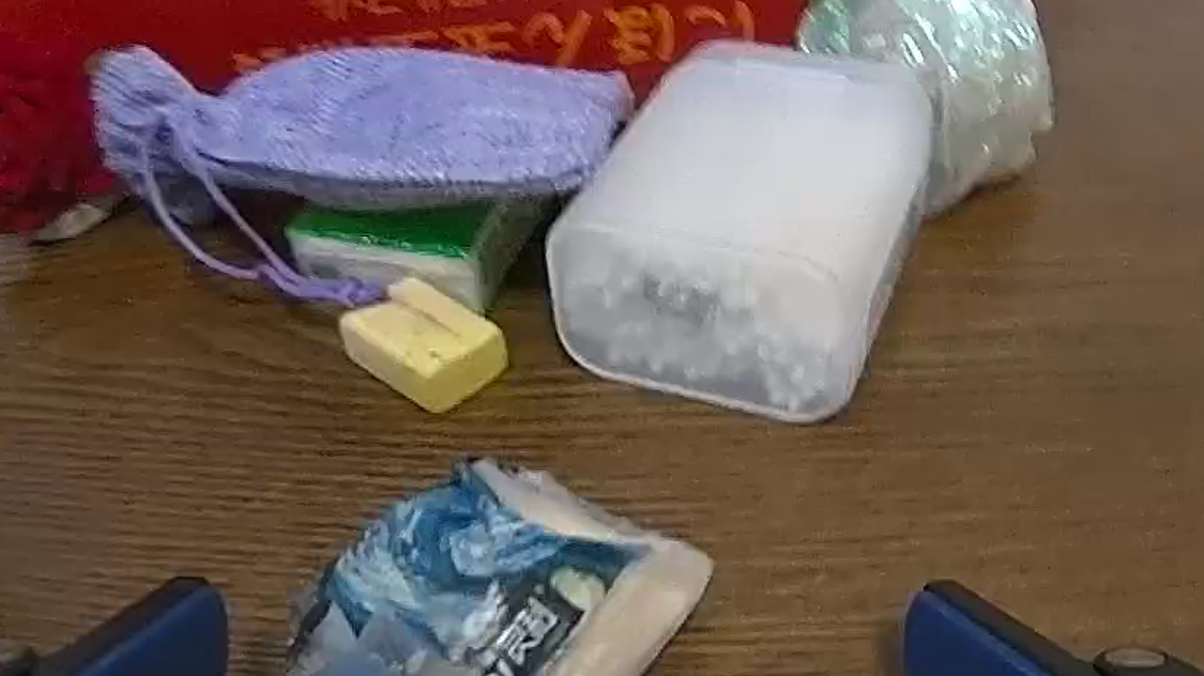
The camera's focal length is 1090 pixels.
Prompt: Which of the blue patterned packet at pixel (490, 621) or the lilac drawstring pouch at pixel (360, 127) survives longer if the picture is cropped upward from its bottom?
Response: the lilac drawstring pouch

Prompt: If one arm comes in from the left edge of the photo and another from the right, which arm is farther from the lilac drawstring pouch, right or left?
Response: right

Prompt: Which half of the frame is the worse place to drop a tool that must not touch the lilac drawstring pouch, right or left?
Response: left

